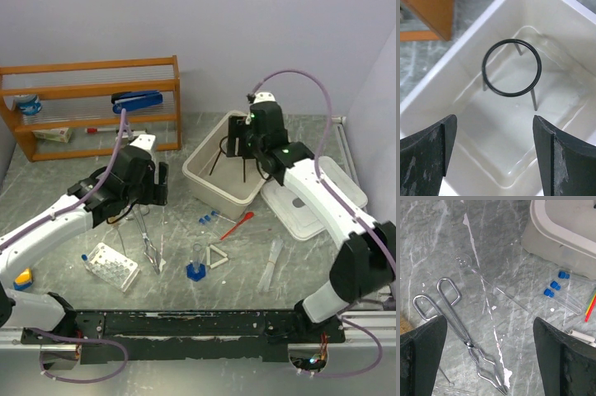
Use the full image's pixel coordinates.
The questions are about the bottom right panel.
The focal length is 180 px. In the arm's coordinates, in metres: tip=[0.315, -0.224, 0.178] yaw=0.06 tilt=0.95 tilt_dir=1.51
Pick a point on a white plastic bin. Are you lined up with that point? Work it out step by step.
White plastic bin: pixel (585, 245)
Where the gripper would land, going straight down: (478, 313)
Error right in the picture ~ 0.106 m
Error up in the picture ~ 0.079 m
Picture right, in the arm's axes = (cos(yaw), sin(yaw)) = (cos(0.06), sin(0.06)) = (0.998, 0.060)
Picture up, in the arm's axes = (-sin(yaw), cos(yaw)) = (-0.060, 0.998)
Move = error right * picture right + error up * picture up = 0.106 * (0.998, 0.060) + 0.079 * (-0.060, 0.998) = (0.101, 0.085) m
New position = tip + move = (0.315, -0.224) + (0.101, 0.085) = (0.416, -0.139) m
Distance to move = sqrt(0.101**2 + 0.085**2) = 0.132 m
Lined up (within 0.02 m)? 0.132 >= 0.02, so no
